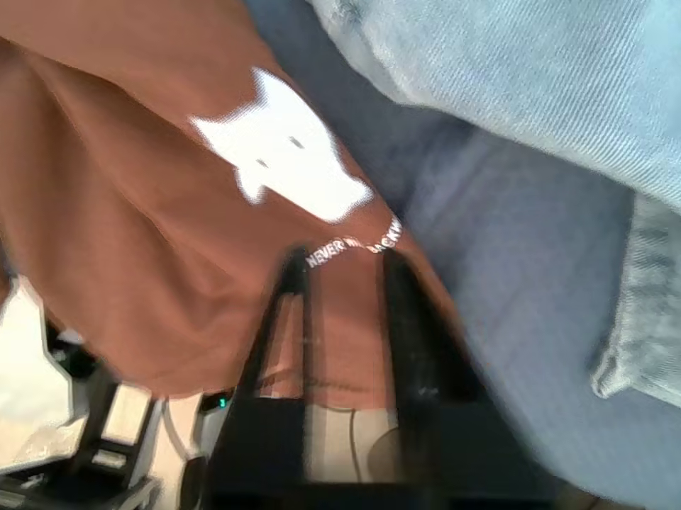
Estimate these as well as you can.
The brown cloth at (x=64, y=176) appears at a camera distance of 18.6cm.
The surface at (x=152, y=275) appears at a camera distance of 20.7cm.
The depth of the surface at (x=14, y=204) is 18.3cm.
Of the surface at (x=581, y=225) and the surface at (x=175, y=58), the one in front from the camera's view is the surface at (x=175, y=58).
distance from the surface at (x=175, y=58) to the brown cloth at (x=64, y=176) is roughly 8.8cm
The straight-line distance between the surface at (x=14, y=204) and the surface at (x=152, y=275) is 6.4cm.
